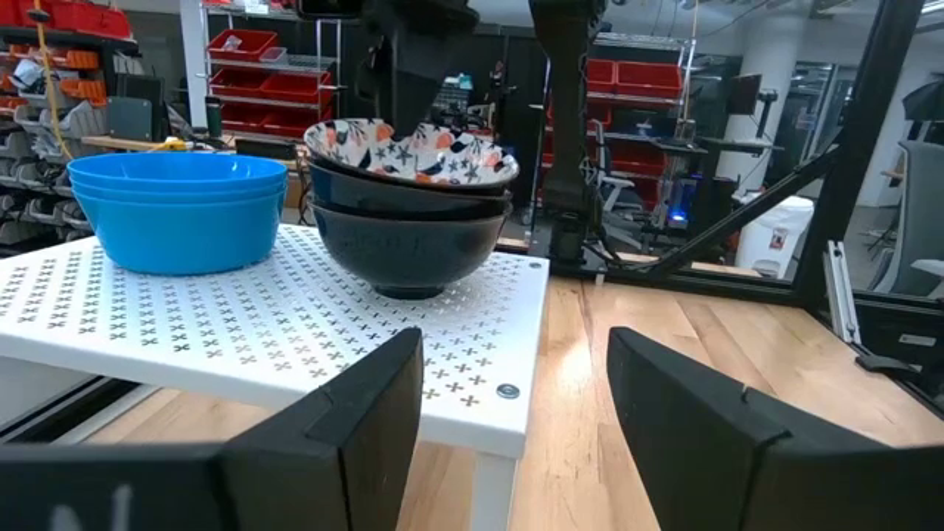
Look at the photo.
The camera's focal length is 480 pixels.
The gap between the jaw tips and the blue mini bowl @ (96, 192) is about 265 millimetres.
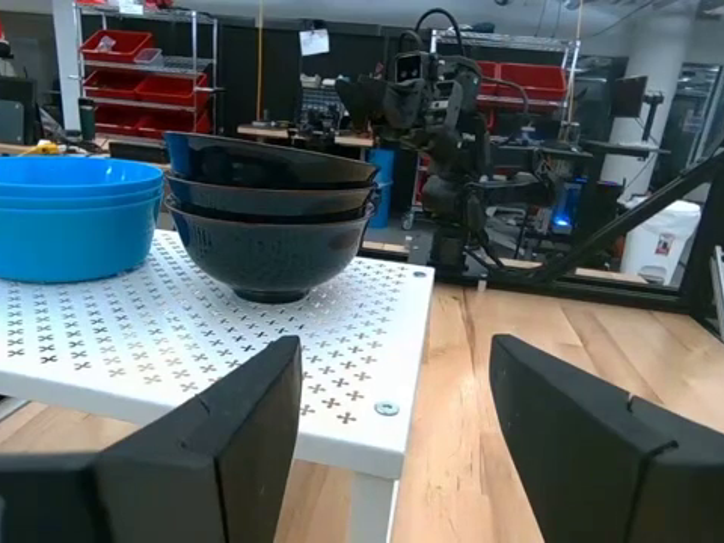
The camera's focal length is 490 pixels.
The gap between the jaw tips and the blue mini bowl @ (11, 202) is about 245 millimetres.
